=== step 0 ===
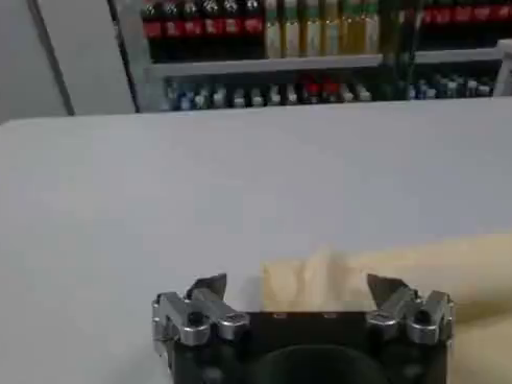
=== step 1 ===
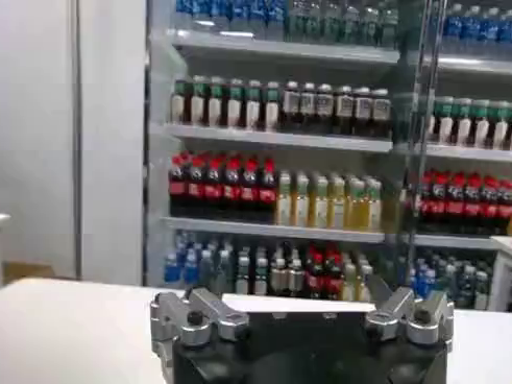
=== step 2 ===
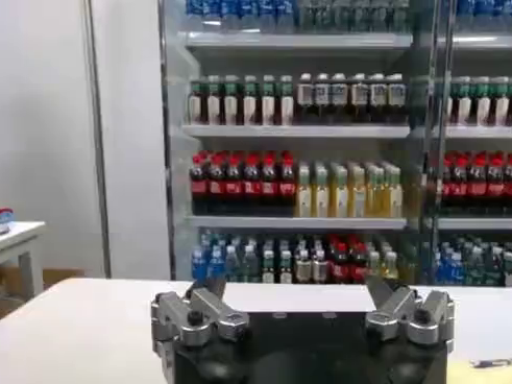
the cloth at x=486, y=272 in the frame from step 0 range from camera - 9.7 inches.
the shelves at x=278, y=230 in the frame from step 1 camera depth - 53.0 inches.
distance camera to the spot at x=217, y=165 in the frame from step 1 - 54.5 inches.
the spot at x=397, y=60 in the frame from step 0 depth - 46.9 inches.
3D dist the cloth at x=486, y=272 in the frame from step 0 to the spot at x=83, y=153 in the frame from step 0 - 19.3 inches.
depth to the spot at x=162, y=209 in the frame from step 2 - 82.5 inches.
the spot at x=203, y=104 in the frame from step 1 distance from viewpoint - 53.6 inches.
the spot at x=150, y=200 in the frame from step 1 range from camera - 51.4 inches.
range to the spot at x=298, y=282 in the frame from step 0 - 9.9 inches.
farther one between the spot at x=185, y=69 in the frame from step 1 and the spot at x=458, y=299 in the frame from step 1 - The spot at x=185, y=69 in the frame from step 1.
